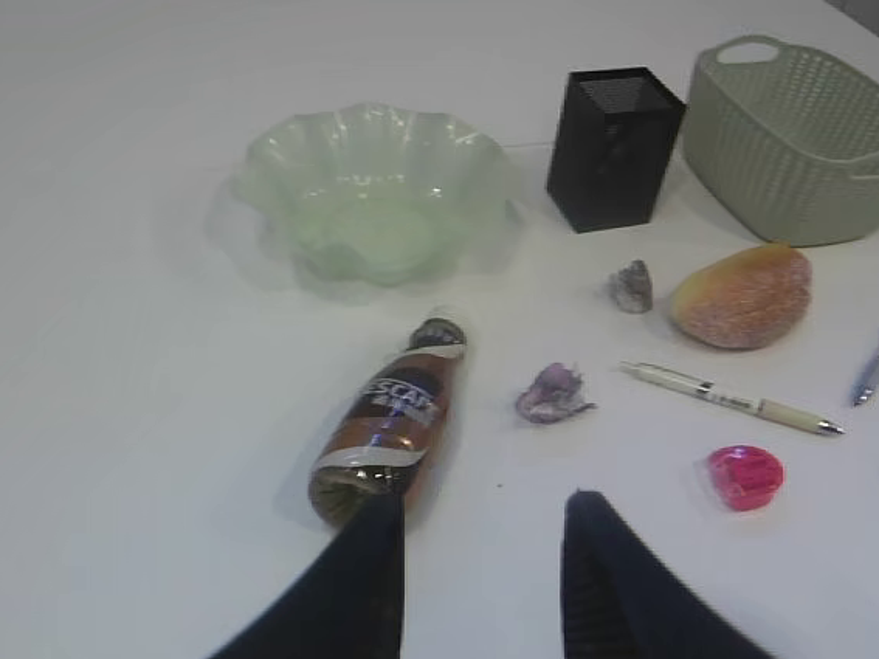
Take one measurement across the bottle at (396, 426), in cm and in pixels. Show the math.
Physical size ≈ 5.1 cm
Opposite edges: (356, 402), (433, 450)
Size in the image = sqrt((433 - 356)^2 + (450 - 402)^2) = 91 px
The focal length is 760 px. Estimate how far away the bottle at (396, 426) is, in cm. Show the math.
Distance = focal length * physical size / size in the image = 760 * 5.1 / 91 = 42.6 cm
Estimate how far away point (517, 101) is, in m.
0.810
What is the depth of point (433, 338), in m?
0.482
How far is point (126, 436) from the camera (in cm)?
46.1
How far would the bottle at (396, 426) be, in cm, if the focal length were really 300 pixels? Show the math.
Distance = focal length * physical size / size in the image = 300 * 5.1 / 91 = 16.8 cm
